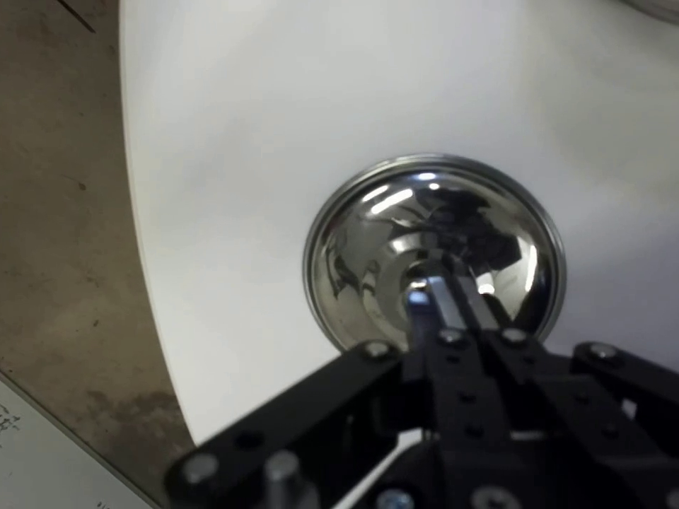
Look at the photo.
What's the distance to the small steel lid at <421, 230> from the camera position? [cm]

18.6 cm

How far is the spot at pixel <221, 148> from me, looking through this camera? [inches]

7.8 in

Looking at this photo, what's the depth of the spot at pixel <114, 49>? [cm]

99.3 cm

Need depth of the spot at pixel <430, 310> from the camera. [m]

0.154 m

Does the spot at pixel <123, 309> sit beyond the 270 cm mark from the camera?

no

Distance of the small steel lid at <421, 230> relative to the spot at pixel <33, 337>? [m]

1.428 m

